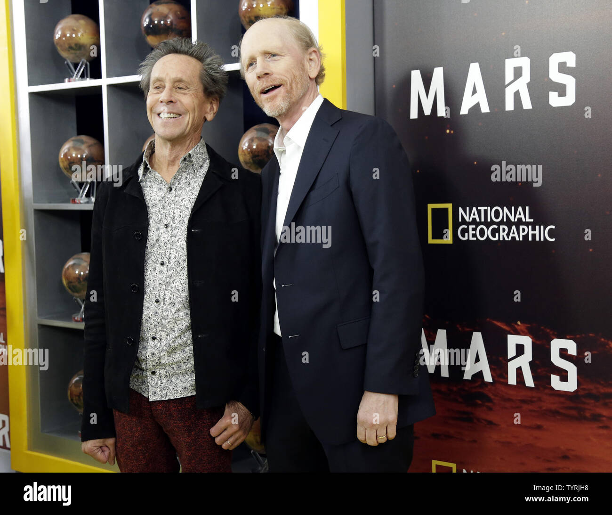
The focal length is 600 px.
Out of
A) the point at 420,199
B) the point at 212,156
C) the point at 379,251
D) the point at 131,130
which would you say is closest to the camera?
the point at 379,251

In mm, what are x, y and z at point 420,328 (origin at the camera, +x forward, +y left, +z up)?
(1509, -289, -179)

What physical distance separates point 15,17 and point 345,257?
2333 mm

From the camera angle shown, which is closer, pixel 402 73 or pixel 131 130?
pixel 402 73

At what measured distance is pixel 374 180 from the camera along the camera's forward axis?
1482 millimetres

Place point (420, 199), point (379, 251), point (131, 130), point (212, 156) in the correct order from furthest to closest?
point (131, 130) > point (420, 199) > point (212, 156) > point (379, 251)

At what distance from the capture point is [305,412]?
5.11 ft

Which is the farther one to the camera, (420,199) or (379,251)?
(420,199)

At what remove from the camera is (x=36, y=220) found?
2932 mm

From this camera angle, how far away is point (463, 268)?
82.8 inches

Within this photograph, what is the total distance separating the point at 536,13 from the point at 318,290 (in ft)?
3.90

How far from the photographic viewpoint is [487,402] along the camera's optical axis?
2.09 metres

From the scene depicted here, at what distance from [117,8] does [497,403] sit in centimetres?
235

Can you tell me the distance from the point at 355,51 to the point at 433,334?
107cm

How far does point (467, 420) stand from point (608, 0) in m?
1.43

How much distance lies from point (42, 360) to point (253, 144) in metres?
1.62

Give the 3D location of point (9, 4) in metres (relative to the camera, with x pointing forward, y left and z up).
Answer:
(2.88, 1.43, 1.21)

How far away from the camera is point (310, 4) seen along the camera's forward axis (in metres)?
2.17

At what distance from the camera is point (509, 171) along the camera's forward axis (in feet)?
6.56

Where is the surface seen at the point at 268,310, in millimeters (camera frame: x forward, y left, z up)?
(1646, 104, -146)

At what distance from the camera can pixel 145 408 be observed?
175 cm

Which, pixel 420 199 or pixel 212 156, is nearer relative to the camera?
pixel 212 156

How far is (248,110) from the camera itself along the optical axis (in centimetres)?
279
